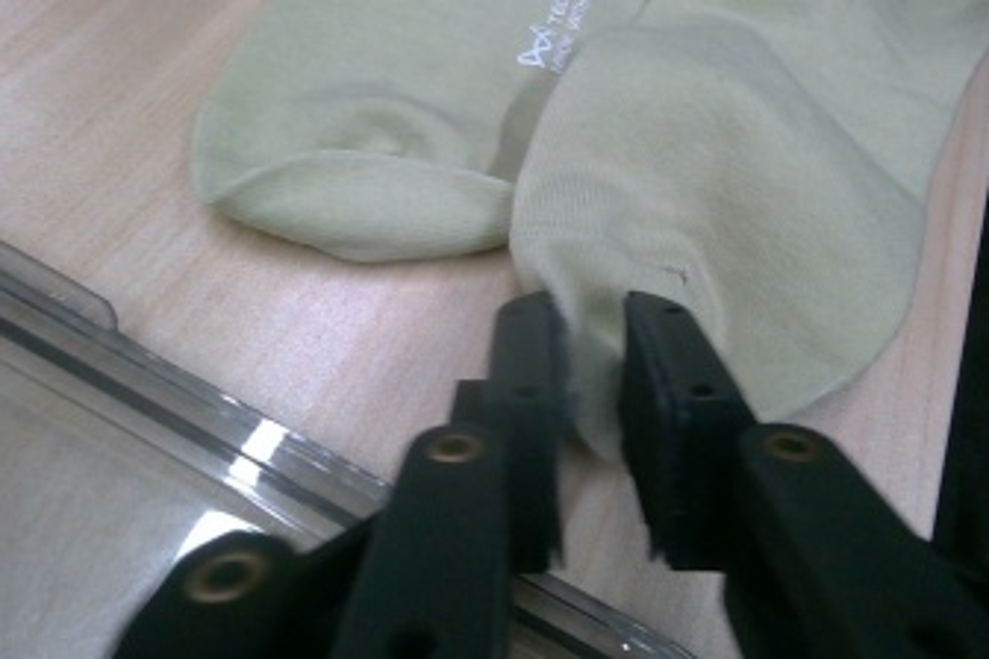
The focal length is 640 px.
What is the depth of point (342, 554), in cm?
6.2
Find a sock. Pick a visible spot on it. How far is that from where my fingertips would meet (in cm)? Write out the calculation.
Where the fingertips would meet: at (585, 342), depth: about 11.2 cm
Sock: at (740, 133), depth: about 10.6 cm
Ahead = object depth - fingertip depth = 10.6 - 11.2 = -0.6 cm
Right of the fingertips: about 2.5 cm
Down from the fingertips: about -3.5 cm
Straight-line distance = sqrt(ahead^2 + right^2 + down^2) = sqrt((-0.6)^2 + 2.5^2 + (-3.5)^2) = 4.3 cm
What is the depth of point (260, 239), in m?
0.113
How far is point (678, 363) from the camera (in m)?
0.078
